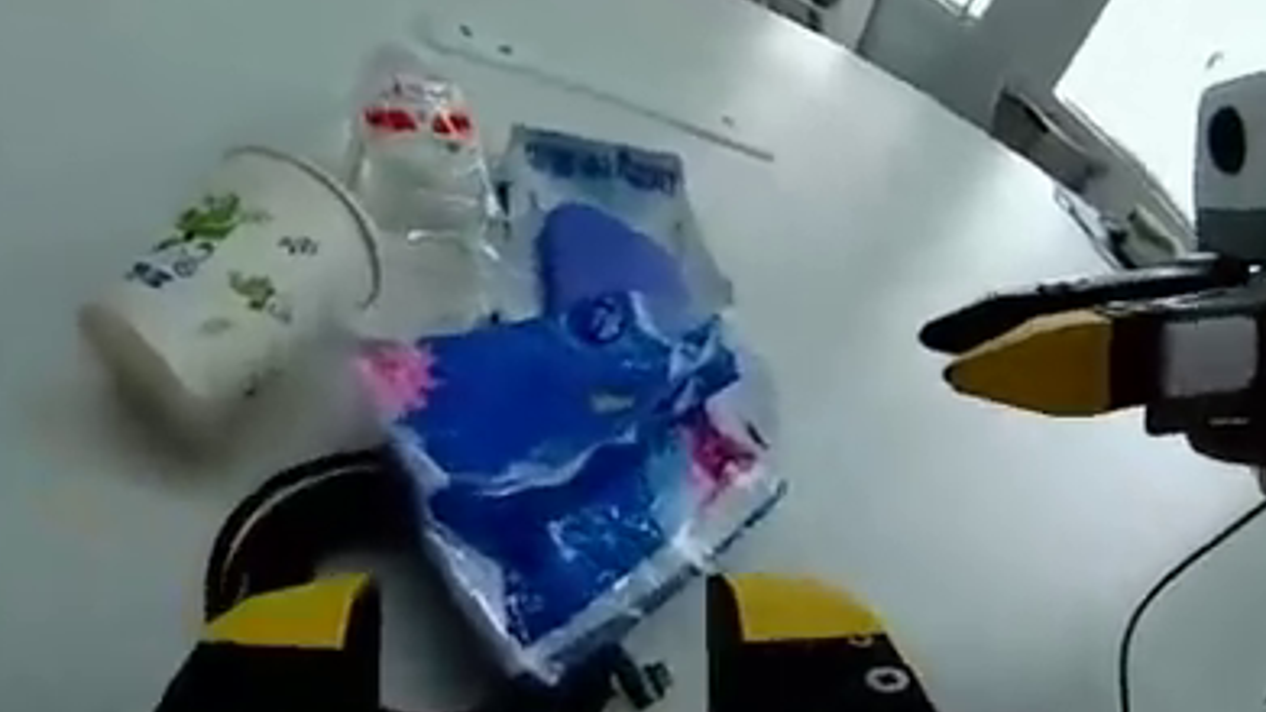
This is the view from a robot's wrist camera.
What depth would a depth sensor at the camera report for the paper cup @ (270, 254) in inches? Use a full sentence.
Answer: The distance between the camera and the paper cup @ (270, 254) comes out to 7.3 inches.
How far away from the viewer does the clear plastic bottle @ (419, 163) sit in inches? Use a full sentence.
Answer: In this image, the depth of the clear plastic bottle @ (419, 163) is roughly 10.1 inches.
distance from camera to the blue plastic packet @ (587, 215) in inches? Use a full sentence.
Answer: The camera is separated from the blue plastic packet @ (587, 215) by 13.5 inches.
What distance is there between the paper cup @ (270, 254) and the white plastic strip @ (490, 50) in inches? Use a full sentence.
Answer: The estimated distance from the white plastic strip @ (490, 50) to the paper cup @ (270, 254) is 13.2 inches.
